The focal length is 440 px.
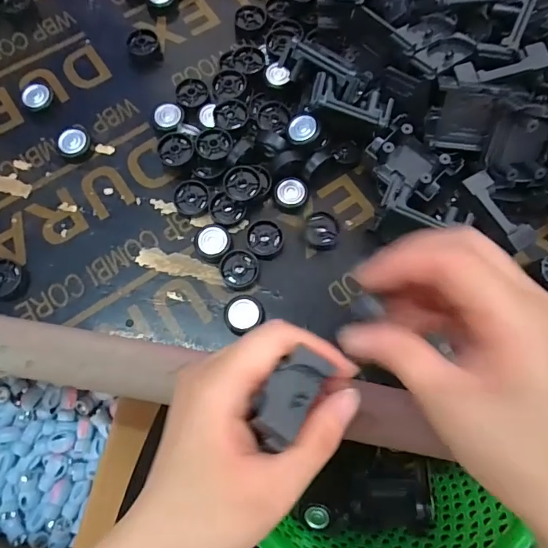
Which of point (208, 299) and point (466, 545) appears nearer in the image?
point (208, 299)

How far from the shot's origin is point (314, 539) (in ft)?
1.051

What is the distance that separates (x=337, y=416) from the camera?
0.189 metres

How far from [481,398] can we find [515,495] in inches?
1.68

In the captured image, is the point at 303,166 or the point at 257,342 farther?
the point at 303,166

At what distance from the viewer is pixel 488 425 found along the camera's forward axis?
17.2cm

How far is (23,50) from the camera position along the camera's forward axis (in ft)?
1.092

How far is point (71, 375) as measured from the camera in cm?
24.9

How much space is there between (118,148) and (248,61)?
11.1 cm

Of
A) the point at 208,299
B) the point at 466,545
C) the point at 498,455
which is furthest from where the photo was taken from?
the point at 466,545

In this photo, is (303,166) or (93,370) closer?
(93,370)

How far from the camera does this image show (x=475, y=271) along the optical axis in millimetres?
171

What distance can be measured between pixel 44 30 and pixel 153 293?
0.231 m

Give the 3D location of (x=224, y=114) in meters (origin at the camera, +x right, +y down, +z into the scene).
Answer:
(-0.034, -0.109, 0.301)

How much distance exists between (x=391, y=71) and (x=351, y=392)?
8.37 inches

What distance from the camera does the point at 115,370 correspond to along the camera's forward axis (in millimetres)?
253

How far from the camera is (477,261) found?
17.5 cm

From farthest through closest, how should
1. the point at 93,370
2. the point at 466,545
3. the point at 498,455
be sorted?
the point at 466,545 → the point at 93,370 → the point at 498,455

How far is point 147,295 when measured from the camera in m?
0.279

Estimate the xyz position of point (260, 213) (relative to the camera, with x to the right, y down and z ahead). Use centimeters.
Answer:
(-0.9, -4.1, 30.0)

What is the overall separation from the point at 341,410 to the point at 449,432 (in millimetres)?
44

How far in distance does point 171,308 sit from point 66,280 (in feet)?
0.231

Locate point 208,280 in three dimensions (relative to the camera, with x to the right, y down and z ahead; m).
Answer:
(-0.042, 0.004, 0.283)
